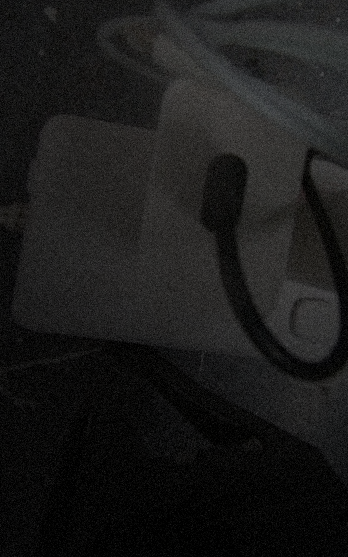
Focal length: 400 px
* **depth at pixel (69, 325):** 151 millimetres
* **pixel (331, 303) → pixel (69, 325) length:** 91 millimetres
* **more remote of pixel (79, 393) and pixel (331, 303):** pixel (79, 393)
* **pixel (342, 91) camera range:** 167 millimetres
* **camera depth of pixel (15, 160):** 170 millimetres
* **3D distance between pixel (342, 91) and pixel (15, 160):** 137 millimetres
